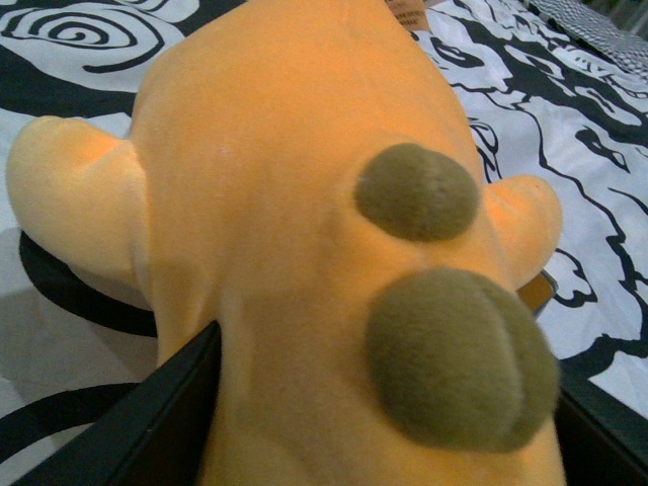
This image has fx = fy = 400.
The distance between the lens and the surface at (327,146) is 80 mm.
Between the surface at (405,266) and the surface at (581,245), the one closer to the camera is the surface at (405,266).
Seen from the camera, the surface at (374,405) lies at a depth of 61 mm.
